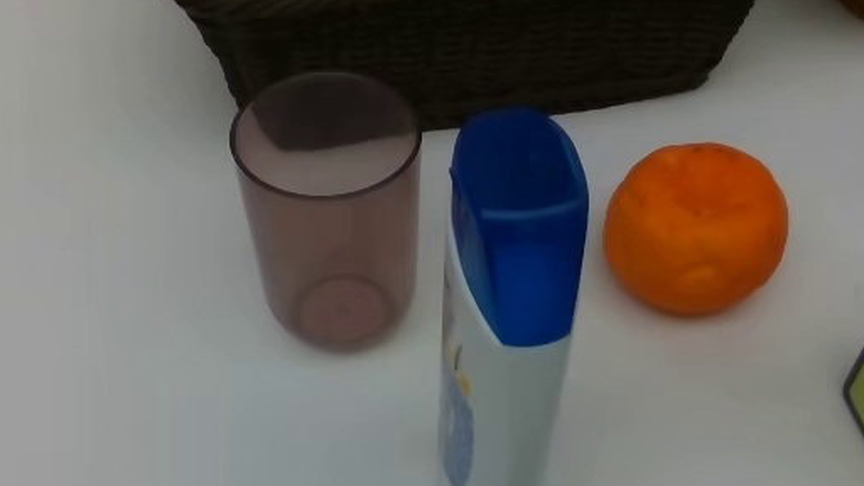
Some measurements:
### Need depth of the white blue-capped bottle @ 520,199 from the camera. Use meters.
0.26 m

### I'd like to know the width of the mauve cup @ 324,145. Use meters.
0.06 m

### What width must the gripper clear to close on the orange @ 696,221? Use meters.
0.07 m

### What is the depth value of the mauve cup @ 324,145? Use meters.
0.41 m

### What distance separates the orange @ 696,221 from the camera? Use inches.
16 in

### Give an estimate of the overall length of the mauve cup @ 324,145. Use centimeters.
11 cm

